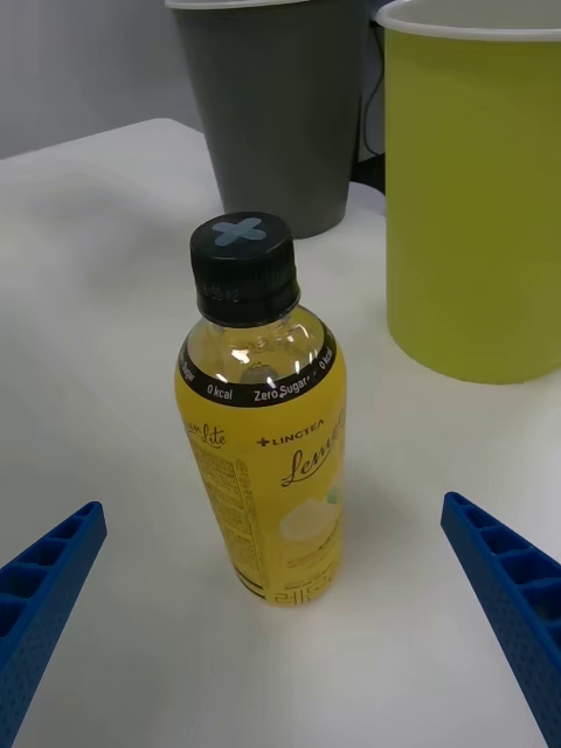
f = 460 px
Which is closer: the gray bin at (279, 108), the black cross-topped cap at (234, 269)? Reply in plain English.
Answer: Of the black cross-topped cap at (234, 269) and the gray bin at (279, 108), the one nearer the lens is the black cross-topped cap.
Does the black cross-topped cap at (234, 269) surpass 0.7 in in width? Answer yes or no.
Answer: yes
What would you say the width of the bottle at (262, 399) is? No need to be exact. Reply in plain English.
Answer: The width across the bottle at (262, 399) works out to 2 in.
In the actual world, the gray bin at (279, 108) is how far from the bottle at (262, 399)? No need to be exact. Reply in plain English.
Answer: From the gray bin at (279, 108) to the bottle at (262, 399) it is 16 in.
